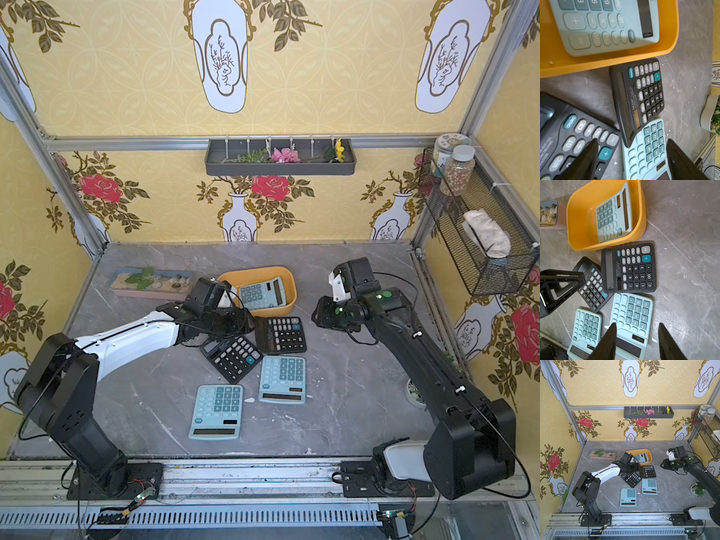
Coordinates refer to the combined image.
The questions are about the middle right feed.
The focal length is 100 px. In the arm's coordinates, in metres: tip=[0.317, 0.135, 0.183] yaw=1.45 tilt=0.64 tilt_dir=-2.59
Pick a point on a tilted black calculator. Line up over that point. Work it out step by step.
Tilted black calculator: pixel (593, 287)
Spot straight below the gripper: (665, 293)
Error right in the image: about -0.225 m
Error up in the image: about 0.002 m
Image right, in the arm's axes = (cos(yaw), sin(yaw)) = (cos(1.45), sin(1.45)) = (0.121, 0.993)
Image up, in the arm's axes = (-sin(yaw), cos(yaw)) = (-0.993, 0.121)
Move = error right * image right + error up * image up = -0.225 * (0.121, 0.993) + 0.002 * (-0.993, 0.121) = (-0.029, -0.223) m
Goal = tip + move = (0.317, 0.135) + (-0.029, -0.223) = (0.288, -0.088) m
Distance to move = sqrt((-0.029)^2 + (-0.223)^2) = 0.225 m
Lined up before moving (within 0.02 m)? 0.225 >= 0.02, so no
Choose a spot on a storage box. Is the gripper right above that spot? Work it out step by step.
Storage box: pixel (579, 219)
Spot straight below the gripper: (665, 293)
Error right in the image: about -0.273 m
Error up in the image: about 0.215 m
Image right, in the arm's axes = (cos(yaw), sin(yaw)) = (cos(1.45), sin(1.45)) = (0.121, 0.993)
Image up, in the arm's axes = (-sin(yaw), cos(yaw)) = (-0.993, 0.121)
Move = error right * image right + error up * image up = -0.273 * (0.121, 0.993) + 0.215 * (-0.993, 0.121) = (-0.247, -0.245) m
Goal = tip + move = (0.317, 0.135) + (-0.247, -0.245) = (0.070, -0.110) m
Distance to move = sqrt((-0.247)^2 + (-0.245)^2) = 0.348 m
Lined up (within 0.02 m)? 0.348 >= 0.02, so no
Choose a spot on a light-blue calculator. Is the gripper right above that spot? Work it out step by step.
Light-blue calculator: pixel (613, 214)
Spot straight below the gripper: (665, 293)
Error right in the image: about -0.143 m
Error up in the image: about 0.207 m
Image right, in the arm's axes = (cos(yaw), sin(yaw)) = (cos(1.45), sin(1.45)) = (0.121, 0.993)
Image up, in the arm's axes = (-sin(yaw), cos(yaw)) = (-0.993, 0.121)
Move = error right * image right + error up * image up = -0.143 * (0.121, 0.993) + 0.207 * (-0.993, 0.121) = (-0.223, -0.117) m
Goal = tip + move = (0.317, 0.135) + (-0.223, -0.117) = (0.094, 0.018) m
Distance to move = sqrt((-0.223)^2 + (-0.117)^2) = 0.252 m
Lined up (within 0.02 m)? 0.252 >= 0.02, so no
